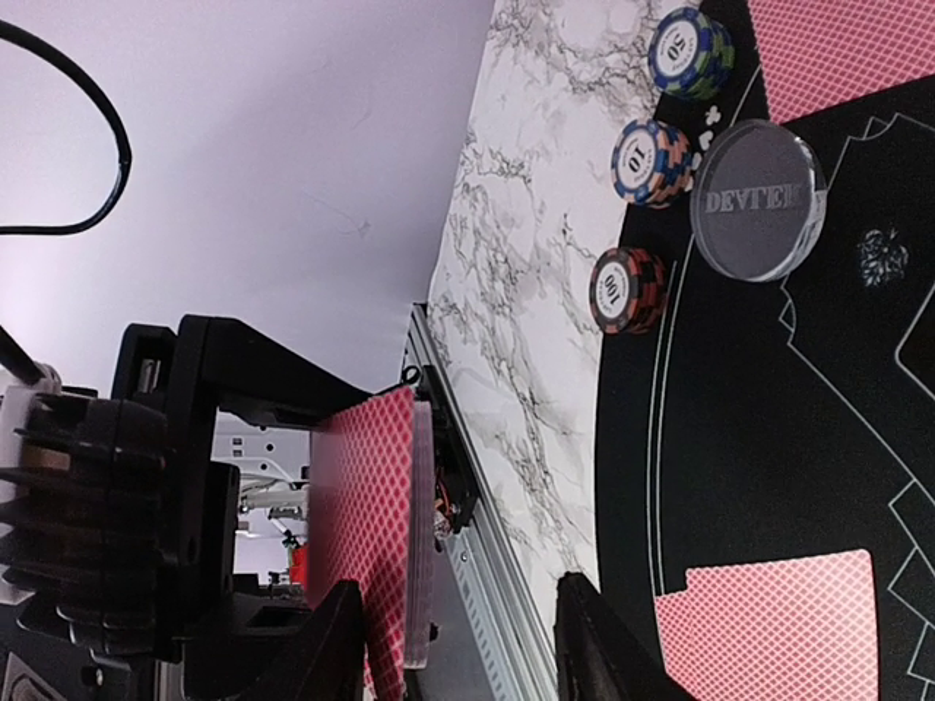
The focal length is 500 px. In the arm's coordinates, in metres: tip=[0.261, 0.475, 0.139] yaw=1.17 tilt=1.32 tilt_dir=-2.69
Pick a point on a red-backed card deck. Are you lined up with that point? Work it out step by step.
Red-backed card deck: pixel (764, 631)
Where the gripper would land if lowered vertically: (808, 525)
Error right in the image ≈ -0.017 m
Error up in the image ≈ -0.041 m
Image right, in the arm's axes = (cos(yaw), sin(yaw)) = (cos(1.17), sin(1.17)) = (0.390, 0.921)
Image up, in the arm's axes = (-sin(yaw), cos(yaw)) = (-0.921, 0.390)
Move = error right * image right + error up * image up = -0.017 * (0.390, 0.921) + (-0.041) * (-0.921, 0.390) = (0.031, -0.032) m
New position = tip + move = (0.261, 0.475) + (0.031, -0.032) = (0.292, 0.443) m
Distance to move = sqrt(0.031^2 + (-0.032)^2) = 0.045 m
Lined up (within 0.02 m)? 0.045 >= 0.02, so no
